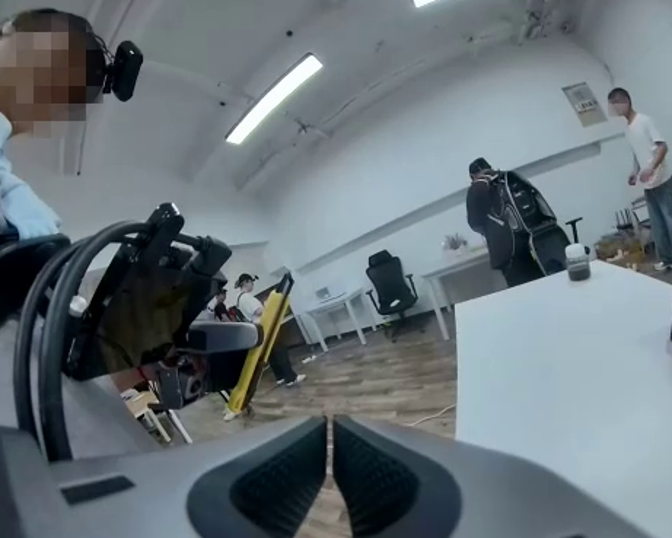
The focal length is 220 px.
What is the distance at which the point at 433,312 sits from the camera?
284.8 centimetres

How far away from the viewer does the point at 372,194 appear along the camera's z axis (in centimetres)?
287.6

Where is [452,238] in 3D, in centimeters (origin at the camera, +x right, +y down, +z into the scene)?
(129.1, -36.8, 235.3)

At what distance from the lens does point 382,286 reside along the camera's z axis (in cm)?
287.2

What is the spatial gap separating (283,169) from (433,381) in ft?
10.953

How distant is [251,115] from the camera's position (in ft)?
5.946

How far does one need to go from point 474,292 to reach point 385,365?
1.496 metres

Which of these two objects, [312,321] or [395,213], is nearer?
[395,213]

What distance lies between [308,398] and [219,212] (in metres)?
2.671

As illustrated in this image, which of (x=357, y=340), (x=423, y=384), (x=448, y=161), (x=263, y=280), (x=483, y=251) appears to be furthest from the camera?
(x=263, y=280)

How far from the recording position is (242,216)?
3.202m

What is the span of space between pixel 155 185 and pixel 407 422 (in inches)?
136.46

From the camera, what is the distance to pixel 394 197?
2774 millimetres

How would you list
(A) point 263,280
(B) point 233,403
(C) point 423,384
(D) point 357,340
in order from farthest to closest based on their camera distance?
(A) point 263,280, (D) point 357,340, (C) point 423,384, (B) point 233,403

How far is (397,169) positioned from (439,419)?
2670 mm

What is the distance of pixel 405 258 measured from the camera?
2.880 metres

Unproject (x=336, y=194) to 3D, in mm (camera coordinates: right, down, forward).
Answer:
(4, -1031, 3063)

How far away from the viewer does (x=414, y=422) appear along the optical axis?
3.766 feet

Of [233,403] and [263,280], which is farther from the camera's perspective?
[263,280]

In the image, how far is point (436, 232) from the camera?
2.664 metres

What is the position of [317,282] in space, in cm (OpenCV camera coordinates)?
(-29.5, 20.1, 345.2)

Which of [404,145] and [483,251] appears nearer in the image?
[483,251]

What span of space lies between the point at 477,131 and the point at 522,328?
277.2 cm
